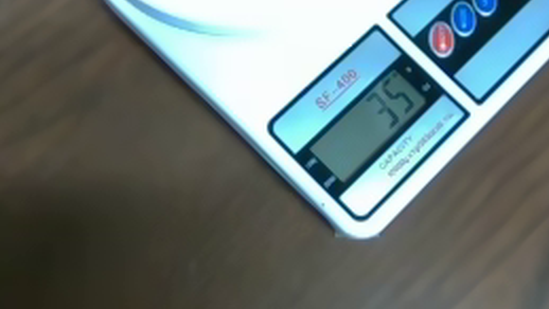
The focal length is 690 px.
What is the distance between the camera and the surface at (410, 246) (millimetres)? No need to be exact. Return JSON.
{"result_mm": 281}
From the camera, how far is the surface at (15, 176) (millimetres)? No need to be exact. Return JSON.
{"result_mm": 291}
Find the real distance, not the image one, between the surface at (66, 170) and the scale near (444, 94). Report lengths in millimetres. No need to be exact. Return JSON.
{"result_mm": 162}
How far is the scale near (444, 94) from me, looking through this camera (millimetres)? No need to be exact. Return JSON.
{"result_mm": 287}
